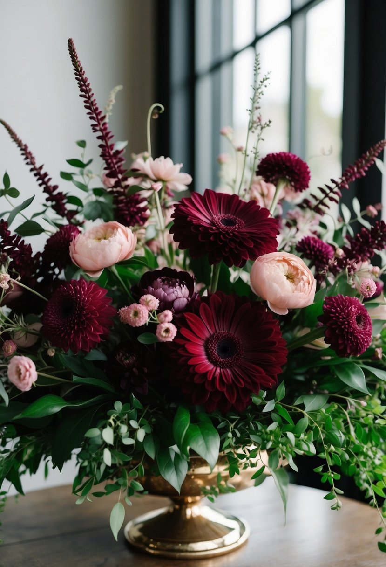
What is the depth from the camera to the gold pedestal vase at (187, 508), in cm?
73.8
